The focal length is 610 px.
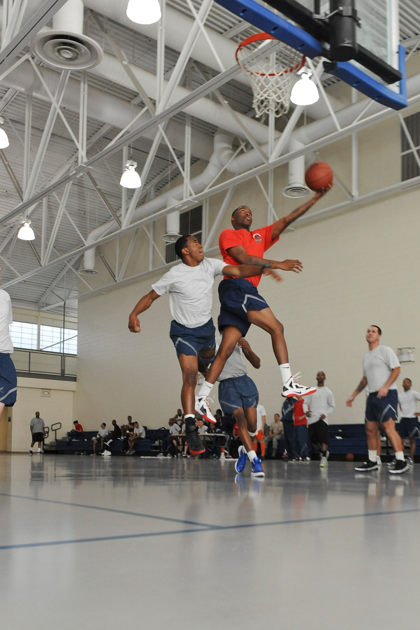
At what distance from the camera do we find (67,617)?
106 centimetres

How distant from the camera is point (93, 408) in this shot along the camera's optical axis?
25297 mm

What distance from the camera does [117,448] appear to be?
21.1m

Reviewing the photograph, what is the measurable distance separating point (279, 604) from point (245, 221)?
4844 mm

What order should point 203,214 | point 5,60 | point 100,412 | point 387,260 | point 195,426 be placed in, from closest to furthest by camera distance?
point 195,426 < point 5,60 < point 387,260 < point 203,214 < point 100,412

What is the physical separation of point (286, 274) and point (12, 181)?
8.18 metres

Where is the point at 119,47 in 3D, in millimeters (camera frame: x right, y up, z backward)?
(-2279, 6754, -15242)

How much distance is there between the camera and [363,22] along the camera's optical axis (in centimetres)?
403

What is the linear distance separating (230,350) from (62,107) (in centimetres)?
1424

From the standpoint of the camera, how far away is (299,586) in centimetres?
129

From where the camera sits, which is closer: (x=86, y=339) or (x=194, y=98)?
(x=194, y=98)

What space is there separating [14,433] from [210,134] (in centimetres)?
1534

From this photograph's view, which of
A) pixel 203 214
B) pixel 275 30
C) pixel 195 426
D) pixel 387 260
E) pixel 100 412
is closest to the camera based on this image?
pixel 275 30

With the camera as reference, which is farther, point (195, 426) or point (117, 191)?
point (117, 191)

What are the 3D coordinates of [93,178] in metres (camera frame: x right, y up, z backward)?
(-3.60, 4.22, -18.66)

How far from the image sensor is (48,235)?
950 inches

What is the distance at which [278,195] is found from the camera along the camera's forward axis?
59.7 ft

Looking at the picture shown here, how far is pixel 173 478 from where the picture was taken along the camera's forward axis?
5098 millimetres

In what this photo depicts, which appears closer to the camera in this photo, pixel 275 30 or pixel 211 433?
pixel 275 30

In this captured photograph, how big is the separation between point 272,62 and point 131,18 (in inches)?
76.9

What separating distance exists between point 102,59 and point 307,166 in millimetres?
6180

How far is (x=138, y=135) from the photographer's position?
12258 millimetres

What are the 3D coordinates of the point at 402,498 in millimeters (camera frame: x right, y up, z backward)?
(1090, -1039, -3424)
